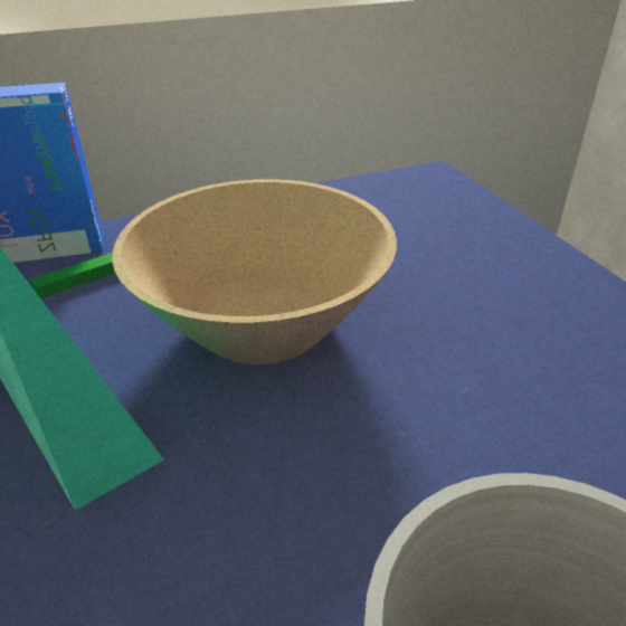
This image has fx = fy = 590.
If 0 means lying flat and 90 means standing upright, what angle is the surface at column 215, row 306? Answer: 0°
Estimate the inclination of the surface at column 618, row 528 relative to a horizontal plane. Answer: 84°
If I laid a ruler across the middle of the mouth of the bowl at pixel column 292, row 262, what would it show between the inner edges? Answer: 138 millimeters
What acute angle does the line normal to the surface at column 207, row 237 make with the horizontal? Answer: 33°
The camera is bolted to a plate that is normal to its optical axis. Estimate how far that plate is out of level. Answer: 53°
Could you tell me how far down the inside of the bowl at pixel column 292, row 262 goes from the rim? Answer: 49 millimeters
